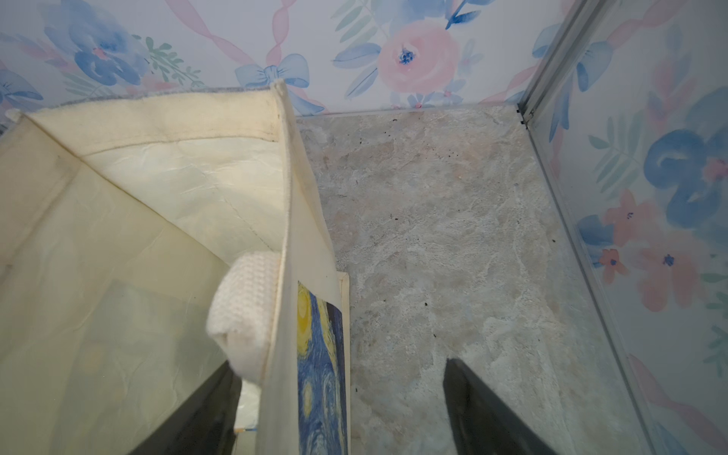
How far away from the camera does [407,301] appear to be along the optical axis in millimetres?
365

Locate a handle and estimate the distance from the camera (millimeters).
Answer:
(243, 306), 82 millimeters

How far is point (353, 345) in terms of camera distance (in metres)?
0.345

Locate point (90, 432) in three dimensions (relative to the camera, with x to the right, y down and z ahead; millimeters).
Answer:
(-176, 131, 174)

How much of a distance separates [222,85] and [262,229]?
0.404 metres

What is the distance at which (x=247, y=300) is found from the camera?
0.273 feet

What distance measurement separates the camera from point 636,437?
11.24 inches

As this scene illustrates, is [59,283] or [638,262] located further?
[638,262]

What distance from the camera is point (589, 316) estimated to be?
33.9 cm

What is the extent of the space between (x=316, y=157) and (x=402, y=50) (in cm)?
23.5

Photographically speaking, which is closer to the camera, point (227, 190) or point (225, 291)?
point (225, 291)

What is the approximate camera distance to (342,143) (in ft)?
1.670

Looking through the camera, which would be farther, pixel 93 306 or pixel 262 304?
pixel 93 306

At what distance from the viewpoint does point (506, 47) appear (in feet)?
1.456

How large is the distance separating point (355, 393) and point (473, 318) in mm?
183

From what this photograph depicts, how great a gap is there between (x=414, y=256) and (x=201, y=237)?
0.287 metres

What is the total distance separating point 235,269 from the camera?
91mm

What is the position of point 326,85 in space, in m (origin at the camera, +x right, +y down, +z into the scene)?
(-0.042, -0.262, 0.504)
